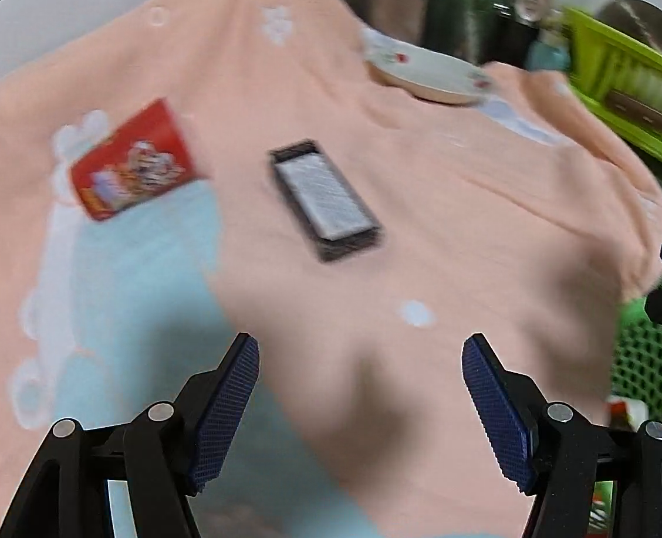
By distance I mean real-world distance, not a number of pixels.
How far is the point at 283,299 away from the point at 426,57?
47.5 centimetres

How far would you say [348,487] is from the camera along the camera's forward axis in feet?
0.532

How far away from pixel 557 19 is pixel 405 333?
563mm

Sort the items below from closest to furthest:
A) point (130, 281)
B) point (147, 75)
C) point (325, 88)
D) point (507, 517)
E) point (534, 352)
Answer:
point (507, 517) < point (534, 352) < point (130, 281) < point (147, 75) < point (325, 88)

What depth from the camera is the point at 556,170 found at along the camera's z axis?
12.97 inches

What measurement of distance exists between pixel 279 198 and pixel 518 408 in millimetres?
253

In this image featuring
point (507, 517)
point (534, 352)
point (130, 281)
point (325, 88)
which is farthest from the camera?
point (325, 88)

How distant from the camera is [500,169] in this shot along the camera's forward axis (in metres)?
0.324

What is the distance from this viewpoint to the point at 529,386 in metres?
0.080

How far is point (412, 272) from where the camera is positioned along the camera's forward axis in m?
0.247

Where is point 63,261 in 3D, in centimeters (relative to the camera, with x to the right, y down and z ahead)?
(-23.1, -0.2, 24.8)

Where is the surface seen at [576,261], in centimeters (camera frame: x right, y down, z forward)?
(20.4, -0.3, 25.2)

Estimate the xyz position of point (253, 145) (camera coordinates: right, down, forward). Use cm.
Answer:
(-7.8, -12.1, 34.0)

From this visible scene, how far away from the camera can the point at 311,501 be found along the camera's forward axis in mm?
158

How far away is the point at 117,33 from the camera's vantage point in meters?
0.267

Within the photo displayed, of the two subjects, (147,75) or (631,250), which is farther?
(147,75)

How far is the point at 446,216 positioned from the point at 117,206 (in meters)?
0.276

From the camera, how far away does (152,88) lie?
31.1 centimetres

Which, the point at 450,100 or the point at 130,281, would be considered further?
the point at 450,100

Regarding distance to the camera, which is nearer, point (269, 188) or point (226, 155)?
point (269, 188)

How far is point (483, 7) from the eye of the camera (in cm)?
46.8

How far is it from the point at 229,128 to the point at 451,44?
1.441 ft

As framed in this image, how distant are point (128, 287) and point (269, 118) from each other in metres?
0.228
